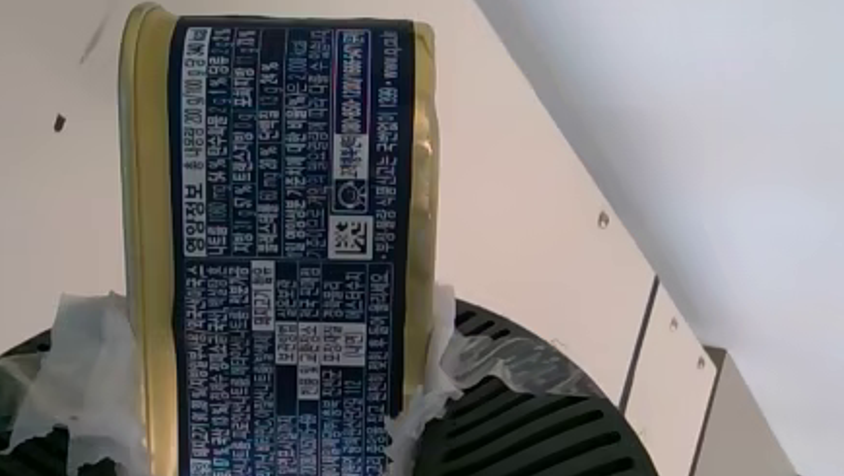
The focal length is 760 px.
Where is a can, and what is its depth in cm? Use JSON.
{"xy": [282, 146], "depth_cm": 11.1}
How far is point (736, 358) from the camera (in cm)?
101.7
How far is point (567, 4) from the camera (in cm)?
53.5
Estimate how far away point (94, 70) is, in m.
0.31
